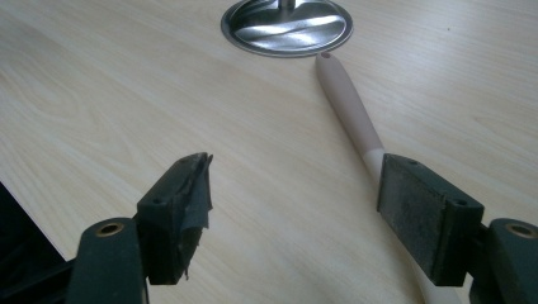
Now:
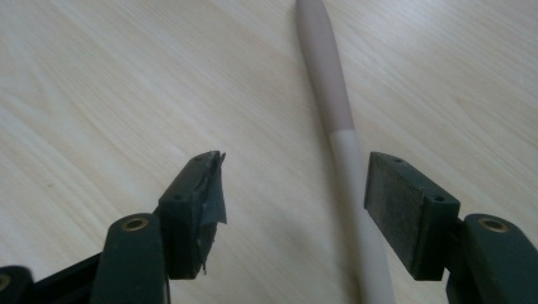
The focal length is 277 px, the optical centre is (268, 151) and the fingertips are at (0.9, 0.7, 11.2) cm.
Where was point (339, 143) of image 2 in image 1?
[372, 161]
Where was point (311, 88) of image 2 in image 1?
[339, 124]
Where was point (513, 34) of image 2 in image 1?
[519, 61]
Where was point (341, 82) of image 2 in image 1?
[365, 115]
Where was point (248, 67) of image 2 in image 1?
[284, 115]
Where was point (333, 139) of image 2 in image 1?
[367, 159]
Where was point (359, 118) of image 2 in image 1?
[386, 142]
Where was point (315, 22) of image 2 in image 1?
[333, 74]
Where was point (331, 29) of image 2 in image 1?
[349, 78]
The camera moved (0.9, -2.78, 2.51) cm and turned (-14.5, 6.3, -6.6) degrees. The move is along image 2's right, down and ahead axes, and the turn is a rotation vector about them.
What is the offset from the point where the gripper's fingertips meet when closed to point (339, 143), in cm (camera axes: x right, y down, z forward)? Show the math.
In image 1: (372, 161)
Lens distortion: small
Without the rotation = (372, 161) rotated by (14.5, -6.3, 6.6) degrees = (342, 101)
Parallax in y = 101 - 143 = -42 px
Pixels from centre = 101 - 151 = -50 px
Depth = (focal length · move down - pixels from centre · move ahead) / parallax = (277 · (-2.78) - (-50) · 2.51) / (-42) = (-770.06 - (-125.5)) / (-42) = -644.56 / (-42) = 15.3 cm
Right of the camera = (x - centre x) · depth / focal length = (339 - 268) · 15.3 / 277 = 3.9 cm
Down from the camera = (y - centre y) · depth / focal length = (143 - 151) · 15.3 / 277 = -0.4 cm
Offset = (right, down, depth) - fingertips = (3.9, -0.4, 15.3) - (0.9, 0.7, 11.2) = (3.0, -1.1, 4.1) cm
Between the fingers? no
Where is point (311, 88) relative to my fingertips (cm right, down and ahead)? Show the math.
In image 1: (339, 124)
Lens distortion: small
Without the rotation = (339, 124) rotated by (14.5, -6.3, 6.6) degrees = (317, 59)
Parallax in y = 59 - 88 = -29 px
Pixels from centre = 59 - 151 = -92 px
Depth = (focal length · move down - pixels from centre · move ahead) / parallax = (277 · (-2.78) - (-92) · 2.51) / (-29) = (-770.06 - (-230.92)) / (-29) = -539.14 / (-29) = 18.6 cm
Right of the camera = (x - centre x) · depth / focal length = (311 - 268) · 18.6 / 277 = 2.9 cm
Down from the camera = (y - centre y) · depth / focal length = (88 - 151) · 18.6 / 277 = -4.2 cm
Offset = (right, down, depth) - fingertips = (2.9, -4.2, 18.6) - (0.9, 0.7, 11.2) = (2.0, -4.9, 7.4) cm
Between the fingers? no
